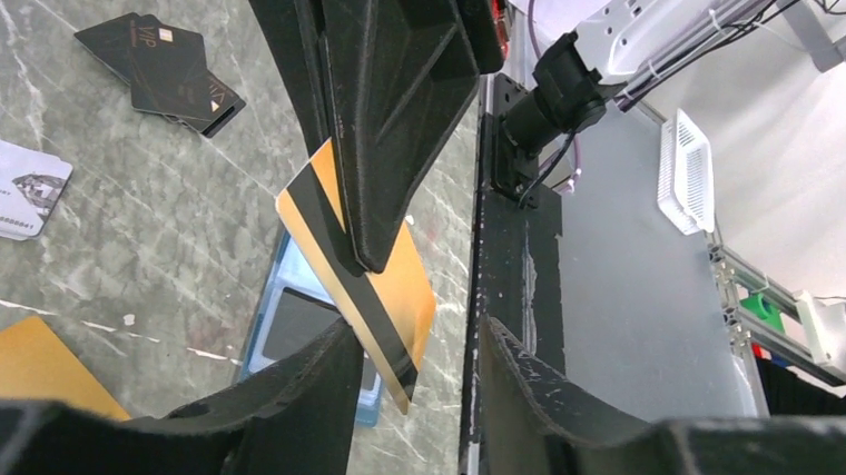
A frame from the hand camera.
Operator: Someone who gets it wrong says the dark card at (166, 47) is on which side of the gripper in the camera view, right or left?
[A] right
[B] left
Robot: A
Operator: If the gripper traveled in a straight line from the camera to each object, which trip would be shorter, the white VIP card at (18, 175) or the orange-gold credit card at (385, 303)?
[A] the orange-gold credit card
[B] the white VIP card
Robot: A
Operator: Which should a helper touch first if told to work through the objects from left to right in this photo, the dark card at (166, 47) or the orange-gold credit card at (385, 303)?
[A] the orange-gold credit card
[B] the dark card
Robot: B
Operator: If the white VIP card at (18, 175) were exchanged with the orange-gold credit card at (385, 303), would the white VIP card at (18, 175) have to travel rightward in the camera's view?
[A] no
[B] yes
Robot: B
Operator: If the picture loses rows of pixels from its top, does the dark card at (166, 47) outlast the orange-gold credit card at (385, 303)?
[A] yes
[B] no
Robot: B
